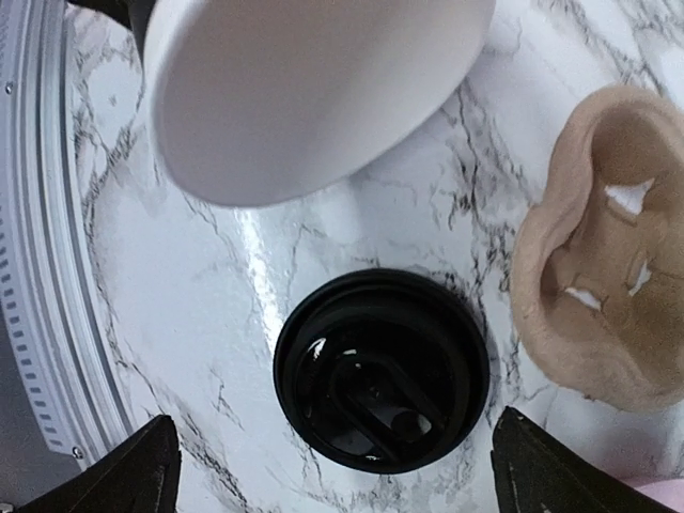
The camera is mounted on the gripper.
Q: sideways + vertical offset from gripper axis to the brown cup carrier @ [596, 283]
(1) left: 11.1 centimeters / down: 2.0 centimeters
(2) right: 11.1 centimeters / down: 2.0 centimeters
(3) left: 11.1 centimeters / up: 2.0 centimeters
(4) right: 11.1 centimeters / up: 2.0 centimeters
A: 4
Q: With respect to the gripper, is the smooth black plastic lid located on the left or on the right?
(1) left
(2) right
A: 2
Q: How far does the hand need to go straight ahead to be even with the brown cup carrier?
(1) 4.8 centimeters
(2) 3.4 centimeters
A: 1
Q: Along the tool's pointing axis, how far past the tip is the smooth black plastic lid?
(1) 1.8 centimeters
(2) 8.1 centimeters
(3) 3.8 centimeters
A: 3
